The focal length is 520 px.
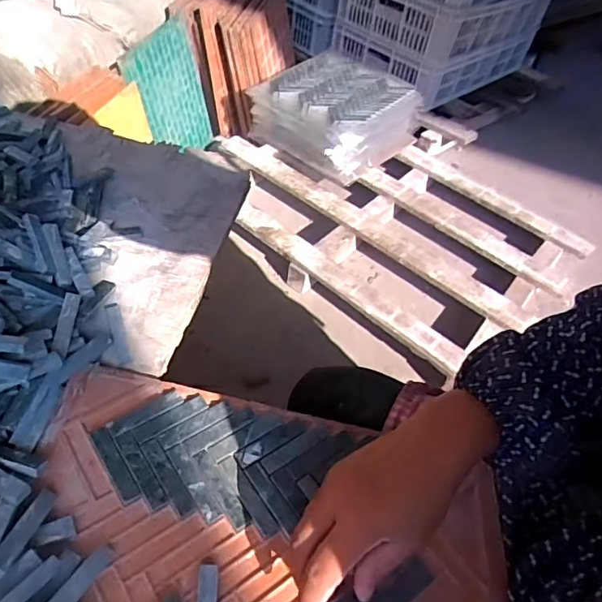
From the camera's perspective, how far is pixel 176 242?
0.534 m

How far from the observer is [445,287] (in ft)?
3.571

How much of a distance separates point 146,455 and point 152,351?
3.87 inches

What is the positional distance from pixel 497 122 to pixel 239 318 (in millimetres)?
1085

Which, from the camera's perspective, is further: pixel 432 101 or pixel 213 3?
pixel 432 101

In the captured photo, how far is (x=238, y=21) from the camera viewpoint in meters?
1.360

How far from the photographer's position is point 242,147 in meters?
1.338

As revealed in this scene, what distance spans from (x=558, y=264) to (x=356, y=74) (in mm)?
689

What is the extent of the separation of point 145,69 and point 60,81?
0.222 metres

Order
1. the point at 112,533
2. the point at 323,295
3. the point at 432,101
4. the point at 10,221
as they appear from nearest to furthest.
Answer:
1. the point at 112,533
2. the point at 10,221
3. the point at 323,295
4. the point at 432,101

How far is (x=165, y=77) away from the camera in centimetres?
120.6

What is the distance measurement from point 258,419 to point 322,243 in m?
0.747

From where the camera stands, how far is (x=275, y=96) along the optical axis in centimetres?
127.0

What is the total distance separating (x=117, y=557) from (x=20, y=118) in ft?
1.786

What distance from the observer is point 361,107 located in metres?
1.249

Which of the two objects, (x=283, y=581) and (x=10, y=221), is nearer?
(x=283, y=581)

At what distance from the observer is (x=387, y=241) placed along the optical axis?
115.2 centimetres

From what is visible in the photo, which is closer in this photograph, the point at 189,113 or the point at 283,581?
the point at 283,581

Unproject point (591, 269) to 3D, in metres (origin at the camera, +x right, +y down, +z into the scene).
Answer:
(0.636, -0.069, 1.197)

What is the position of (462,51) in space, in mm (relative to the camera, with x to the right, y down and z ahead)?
(438, -681, 1448)

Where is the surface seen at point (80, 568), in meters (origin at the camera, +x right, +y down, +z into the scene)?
(-0.142, 0.171, 0.324)

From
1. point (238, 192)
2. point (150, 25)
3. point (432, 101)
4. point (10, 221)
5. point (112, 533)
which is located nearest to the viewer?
point (112, 533)

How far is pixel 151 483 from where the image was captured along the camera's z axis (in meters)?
0.371
